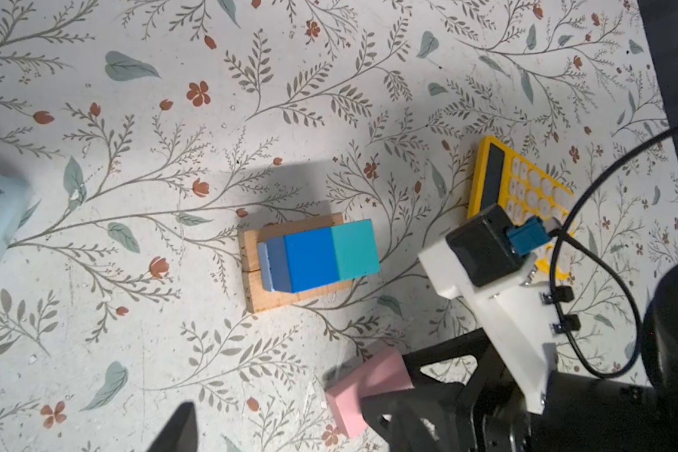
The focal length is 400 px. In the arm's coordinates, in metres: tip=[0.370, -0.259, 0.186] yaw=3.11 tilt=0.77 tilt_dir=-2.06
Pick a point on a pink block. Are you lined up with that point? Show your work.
Pink block: at (381, 375)
Going straight down, the gripper lands at: (178, 341)
Gap right in the picture ≈ 0.137 m
Gap up in the picture ≈ -0.027 m
Picture right, in the arm's axes = (cos(yaw), sin(yaw)) = (cos(3.11), sin(3.11)) = (-1.000, 0.032)
Picture up, in the arm's axes = (-sin(yaw), cos(yaw)) = (-0.032, -1.000)
Move = gap right × picture right + gap up × picture up = 0.137 × (-1.000, 0.032) + (-0.027) × (-0.032, -1.000) = (-0.136, 0.031) m
Target = tip + move = (0.370, -0.259) + (-0.136, 0.031) = (0.234, -0.228) m
Distance to move = √((-0.136)² + 0.031²) = 0.139 m
Lined up (within 0.02 m)? 0.139 ≥ 0.02, so no
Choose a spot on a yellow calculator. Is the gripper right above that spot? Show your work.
Yellow calculator: at (509, 183)
Going straight down, the gripper lands at: (178, 341)
Gap right in the picture ≈ 0.280 m
Gap up in the picture ≈ 0.113 m
Picture right, in the arm's axes = (cos(yaw), sin(yaw)) = (cos(3.11), sin(3.11)) = (-1.000, 0.032)
Picture up, in the arm's axes = (-sin(yaw), cos(yaw)) = (-0.032, -1.000)
Move = gap right × picture right + gap up × picture up = 0.280 × (-1.000, 0.032) + 0.113 × (-0.032, -1.000) = (-0.284, -0.104) m
Target = tip + move = (0.370, -0.259) + (-0.284, -0.104) = (0.086, -0.363) m
Distance to move = √((-0.284)² + (-0.104)²) = 0.302 m
Lined up (within 0.02 m)? 0.302 ≥ 0.02, so no
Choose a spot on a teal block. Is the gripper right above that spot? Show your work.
Teal block: at (353, 237)
Going straight down, the gripper lands at: (178, 341)
Gap right in the picture ≈ 0.088 m
Gap up in the picture ≈ 0.057 m
Picture right, in the arm's axes = (cos(yaw), sin(yaw)) = (cos(3.11), sin(3.11)) = (-1.000, 0.032)
Picture up, in the arm's axes = (-sin(yaw), cos(yaw)) = (-0.032, -1.000)
Move = gap right × picture right + gap up × picture up = 0.088 × (-1.000, 0.032) + 0.057 × (-0.032, -1.000) = (-0.090, -0.054) m
Target = tip + move = (0.370, -0.259) + (-0.090, -0.054) = (0.280, -0.313) m
Distance to move = √((-0.090)² + (-0.054)²) = 0.105 m
Lined up (within 0.02 m)? 0.105 ≥ 0.02, so no
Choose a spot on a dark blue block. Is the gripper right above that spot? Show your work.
Dark blue block: at (313, 267)
Going straight down, the gripper lands at: (178, 341)
Gap right in the picture ≈ 0.063 m
Gap up in the picture ≈ 0.040 m
Picture right, in the arm's axes = (cos(yaw), sin(yaw)) = (cos(3.11), sin(3.11)) = (-1.000, 0.032)
Picture up, in the arm's axes = (-sin(yaw), cos(yaw)) = (-0.032, -1.000)
Move = gap right × picture right + gap up × picture up = 0.063 × (-1.000, 0.032) + 0.040 × (-0.032, -1.000) = (-0.064, -0.038) m
Target = tip + move = (0.370, -0.259) + (-0.064, -0.038) = (0.306, -0.297) m
Distance to move = √((-0.064)² + (-0.038)²) = 0.074 m
Lined up (within 0.02 m)? 0.074 ≥ 0.02, so no
